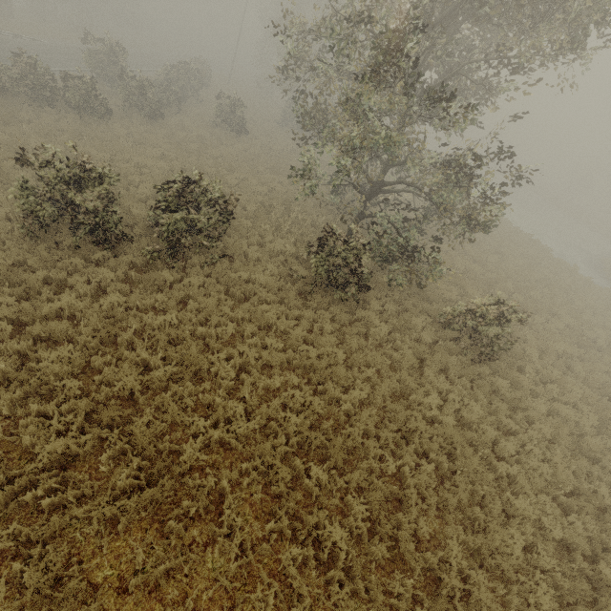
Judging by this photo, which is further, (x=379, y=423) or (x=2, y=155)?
(x=2, y=155)

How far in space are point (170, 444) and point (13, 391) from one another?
3.27m

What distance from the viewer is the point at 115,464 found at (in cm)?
588

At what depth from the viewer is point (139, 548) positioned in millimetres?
4742

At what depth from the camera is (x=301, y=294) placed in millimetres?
11703

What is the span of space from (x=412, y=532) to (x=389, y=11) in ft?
40.9

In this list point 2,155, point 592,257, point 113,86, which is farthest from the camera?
point 592,257

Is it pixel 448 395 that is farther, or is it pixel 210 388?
pixel 448 395

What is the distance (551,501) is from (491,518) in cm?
255

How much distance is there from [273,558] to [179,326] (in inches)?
227

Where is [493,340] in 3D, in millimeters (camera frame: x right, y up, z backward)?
(7004, -1301, -11406)

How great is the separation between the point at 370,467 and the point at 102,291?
28.9 ft

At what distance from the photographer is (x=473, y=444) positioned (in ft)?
28.6

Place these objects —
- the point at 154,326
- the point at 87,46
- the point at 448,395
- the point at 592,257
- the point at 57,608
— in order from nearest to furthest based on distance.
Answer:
the point at 57,608 → the point at 154,326 → the point at 448,395 → the point at 592,257 → the point at 87,46

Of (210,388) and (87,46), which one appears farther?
(87,46)

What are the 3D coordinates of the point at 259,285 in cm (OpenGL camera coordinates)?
(-168, 71, -1107)

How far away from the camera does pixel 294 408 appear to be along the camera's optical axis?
766cm

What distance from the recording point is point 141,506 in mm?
5520

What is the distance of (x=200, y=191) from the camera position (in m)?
10.0

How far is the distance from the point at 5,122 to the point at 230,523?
2026 centimetres

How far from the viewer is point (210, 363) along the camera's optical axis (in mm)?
8109

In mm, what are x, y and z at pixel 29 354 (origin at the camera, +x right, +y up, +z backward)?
(-6022, -1071, -6656)
